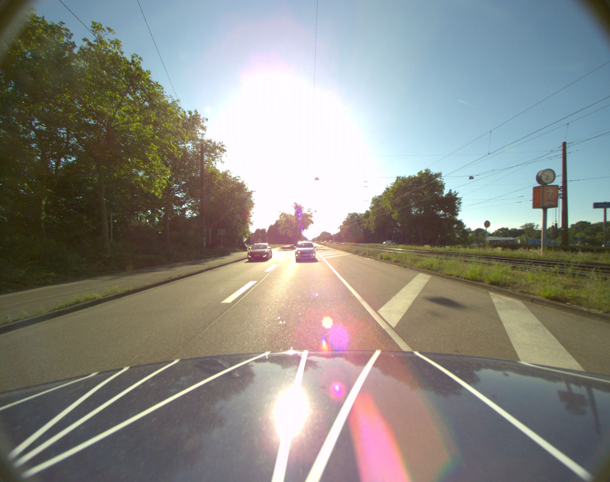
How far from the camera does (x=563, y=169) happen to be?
23.1m

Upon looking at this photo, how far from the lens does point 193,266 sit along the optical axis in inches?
561

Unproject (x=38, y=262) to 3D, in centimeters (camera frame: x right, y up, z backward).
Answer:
(-1130, -81, -903)

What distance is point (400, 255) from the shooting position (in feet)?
42.7

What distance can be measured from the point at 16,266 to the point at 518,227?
54.8 metres

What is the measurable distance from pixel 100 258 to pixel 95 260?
218 mm

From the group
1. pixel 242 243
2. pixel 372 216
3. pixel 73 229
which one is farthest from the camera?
pixel 372 216

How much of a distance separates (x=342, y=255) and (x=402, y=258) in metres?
7.41

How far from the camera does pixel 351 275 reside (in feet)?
30.1

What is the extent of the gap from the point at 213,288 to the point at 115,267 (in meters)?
7.07

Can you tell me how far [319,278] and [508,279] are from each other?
5723 millimetres

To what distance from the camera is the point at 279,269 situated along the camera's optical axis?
12.9 meters

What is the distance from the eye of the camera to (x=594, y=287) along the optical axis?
481 cm

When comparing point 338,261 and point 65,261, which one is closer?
point 65,261

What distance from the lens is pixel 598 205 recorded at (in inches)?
777

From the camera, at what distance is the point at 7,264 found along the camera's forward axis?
24.0ft

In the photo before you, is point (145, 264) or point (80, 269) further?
point (145, 264)

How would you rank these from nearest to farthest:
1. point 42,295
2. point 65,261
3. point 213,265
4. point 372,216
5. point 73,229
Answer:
point 42,295 < point 65,261 < point 213,265 < point 73,229 < point 372,216

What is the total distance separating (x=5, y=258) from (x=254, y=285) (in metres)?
9.83

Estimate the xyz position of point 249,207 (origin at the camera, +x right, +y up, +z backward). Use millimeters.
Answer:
(-11021, 6940, -41645)

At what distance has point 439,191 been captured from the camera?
2098 inches

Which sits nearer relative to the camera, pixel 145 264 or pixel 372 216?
pixel 145 264

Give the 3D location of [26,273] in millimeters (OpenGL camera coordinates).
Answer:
(-9810, -1042, -7505)
